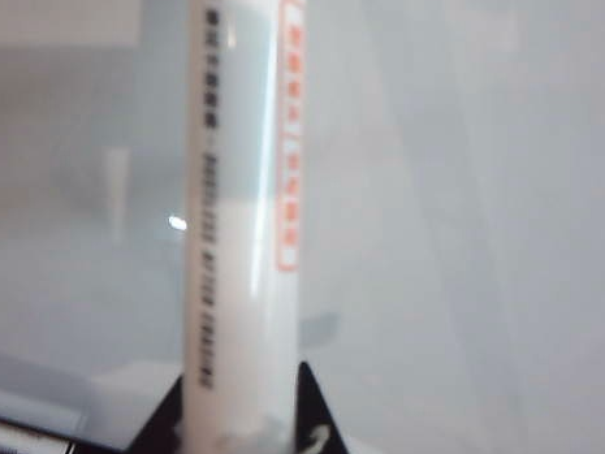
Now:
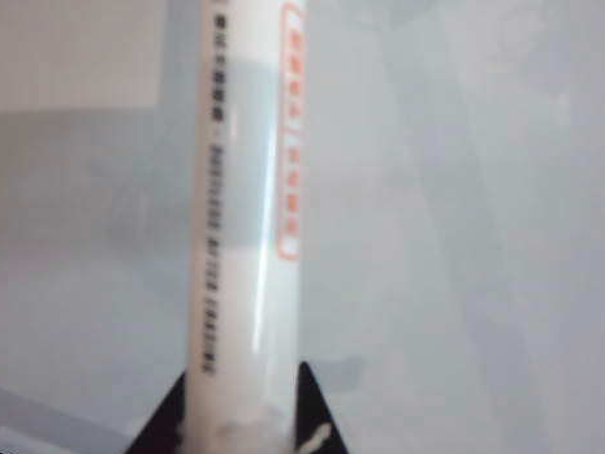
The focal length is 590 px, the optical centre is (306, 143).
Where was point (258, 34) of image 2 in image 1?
moved
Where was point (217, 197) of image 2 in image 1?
moved
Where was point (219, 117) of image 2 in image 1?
moved
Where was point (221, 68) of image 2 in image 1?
moved
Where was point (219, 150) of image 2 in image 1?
moved
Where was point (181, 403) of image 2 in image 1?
on the gripper
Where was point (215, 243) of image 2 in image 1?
moved
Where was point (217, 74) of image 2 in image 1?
moved
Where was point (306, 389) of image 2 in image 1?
on the gripper
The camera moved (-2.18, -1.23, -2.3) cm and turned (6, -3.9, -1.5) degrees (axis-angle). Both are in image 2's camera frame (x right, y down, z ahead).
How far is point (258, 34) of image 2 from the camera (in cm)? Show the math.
Same point in image 1: it moved, so can't triangulate
Depth by eye ≈ 8.0 cm
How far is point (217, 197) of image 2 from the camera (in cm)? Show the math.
Same point in image 1: it moved, so can't triangulate
Depth by eye ≈ 7.9 cm
